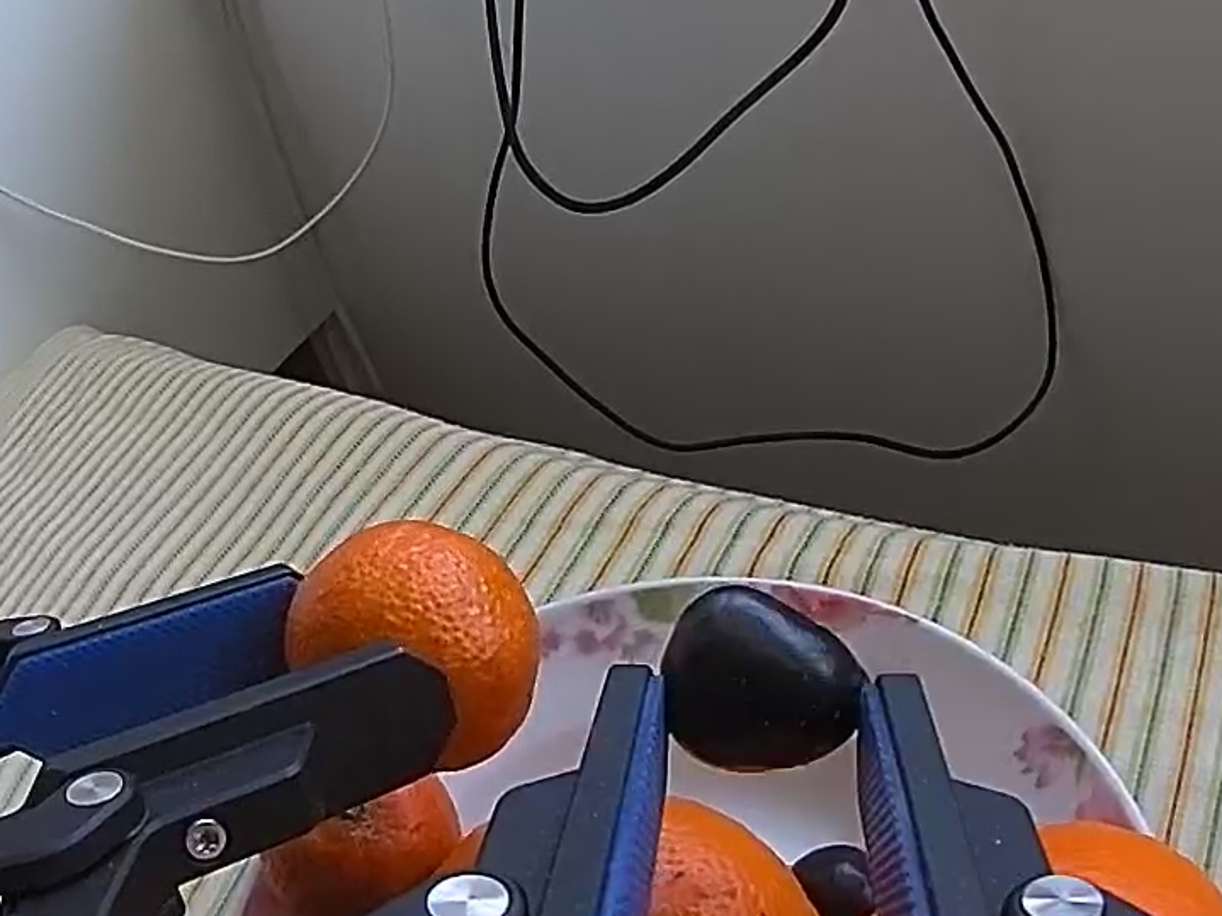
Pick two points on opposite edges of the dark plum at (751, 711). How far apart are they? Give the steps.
True size ≈ 2.1 cm
Edge pixels: (729, 770), (792, 607)
Size in the image = sqrt((792 - 729)^2 + (770 - 607)^2) = 175 px
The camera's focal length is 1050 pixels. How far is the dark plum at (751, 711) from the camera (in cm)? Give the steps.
Distance = focal length * true size / size in the image = 1050 * 2.1 / 175 = 12.6 cm
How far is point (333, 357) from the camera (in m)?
0.604
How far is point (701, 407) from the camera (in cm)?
53.1
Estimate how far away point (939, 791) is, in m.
0.093
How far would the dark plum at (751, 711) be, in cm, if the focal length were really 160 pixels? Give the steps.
Distance = focal length * true size / size in the image = 160 * 2.1 / 175 = 1.9 cm
